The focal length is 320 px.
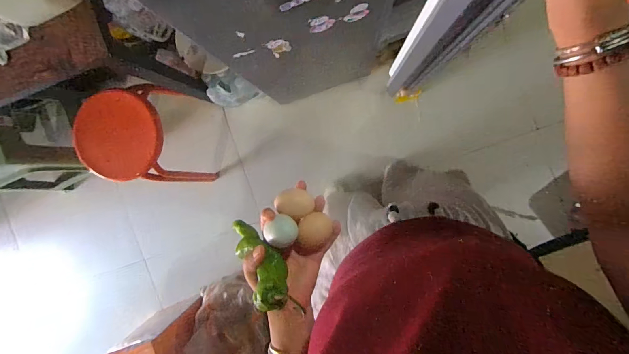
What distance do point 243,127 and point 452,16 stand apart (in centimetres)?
101.5

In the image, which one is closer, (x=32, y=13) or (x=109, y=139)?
(x=32, y=13)

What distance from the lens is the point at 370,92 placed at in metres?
1.33

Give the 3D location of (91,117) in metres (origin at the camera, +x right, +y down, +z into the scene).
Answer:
(-0.680, -0.183, 0.978)

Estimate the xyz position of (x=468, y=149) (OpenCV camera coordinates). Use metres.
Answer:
(0.677, -0.123, 1.432)

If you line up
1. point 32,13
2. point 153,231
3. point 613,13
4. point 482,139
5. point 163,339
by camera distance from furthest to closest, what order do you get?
point 153,231 > point 482,139 > point 163,339 > point 32,13 > point 613,13

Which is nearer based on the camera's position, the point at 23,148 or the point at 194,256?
the point at 23,148

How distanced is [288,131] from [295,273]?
3.464 ft

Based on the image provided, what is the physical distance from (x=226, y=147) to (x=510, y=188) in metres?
1.23

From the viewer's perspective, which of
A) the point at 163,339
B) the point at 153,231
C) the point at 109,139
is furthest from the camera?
the point at 153,231

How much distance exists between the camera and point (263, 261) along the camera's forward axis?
38.6 centimetres

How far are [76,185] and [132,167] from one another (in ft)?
2.10

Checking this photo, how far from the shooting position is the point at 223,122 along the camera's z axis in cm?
139.7

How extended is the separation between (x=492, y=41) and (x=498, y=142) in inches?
15.92

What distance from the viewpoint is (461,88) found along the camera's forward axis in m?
1.36

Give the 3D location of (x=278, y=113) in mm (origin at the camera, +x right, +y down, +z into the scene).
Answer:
(-158, -276, 1389)

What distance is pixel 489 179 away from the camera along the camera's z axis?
55.65 inches

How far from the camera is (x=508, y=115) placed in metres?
1.31

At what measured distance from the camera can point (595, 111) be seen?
0.29 m

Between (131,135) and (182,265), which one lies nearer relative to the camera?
(131,135)

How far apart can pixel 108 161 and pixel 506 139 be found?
4.837ft

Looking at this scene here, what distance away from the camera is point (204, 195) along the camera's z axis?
162.6cm

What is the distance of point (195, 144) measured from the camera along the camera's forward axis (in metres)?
1.43
